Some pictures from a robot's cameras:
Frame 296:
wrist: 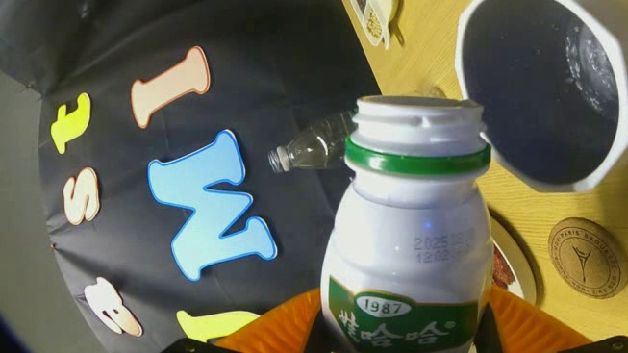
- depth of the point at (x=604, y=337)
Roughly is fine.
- About 175 mm.
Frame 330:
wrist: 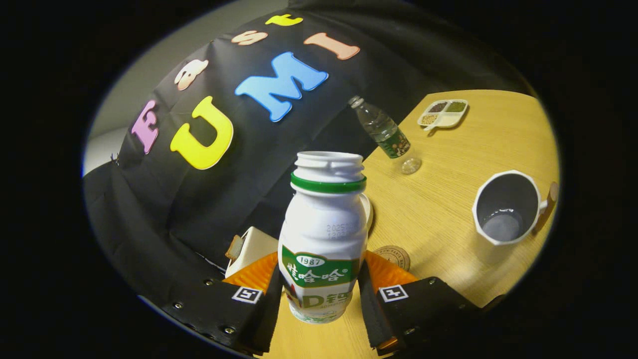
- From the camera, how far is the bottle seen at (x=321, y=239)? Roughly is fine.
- About 83 mm.
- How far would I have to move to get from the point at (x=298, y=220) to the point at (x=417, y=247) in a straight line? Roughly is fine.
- About 215 mm.
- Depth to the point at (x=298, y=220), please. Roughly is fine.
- About 88 mm.
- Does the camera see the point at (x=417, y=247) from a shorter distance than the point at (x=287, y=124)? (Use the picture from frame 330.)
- Yes.
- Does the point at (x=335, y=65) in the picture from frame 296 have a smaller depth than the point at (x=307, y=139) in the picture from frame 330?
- No.
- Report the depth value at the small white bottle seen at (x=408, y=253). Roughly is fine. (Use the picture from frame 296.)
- About 81 mm.
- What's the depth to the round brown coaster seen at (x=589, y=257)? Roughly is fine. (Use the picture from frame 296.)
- About 180 mm.
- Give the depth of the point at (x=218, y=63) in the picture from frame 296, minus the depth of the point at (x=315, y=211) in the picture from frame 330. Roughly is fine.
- 683 mm.
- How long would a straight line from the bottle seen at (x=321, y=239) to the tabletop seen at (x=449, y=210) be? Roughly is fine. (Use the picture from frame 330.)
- About 233 mm.
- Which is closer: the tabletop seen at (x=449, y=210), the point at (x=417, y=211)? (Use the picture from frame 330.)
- The tabletop seen at (x=449, y=210).
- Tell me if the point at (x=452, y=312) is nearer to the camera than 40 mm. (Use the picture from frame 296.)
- No.
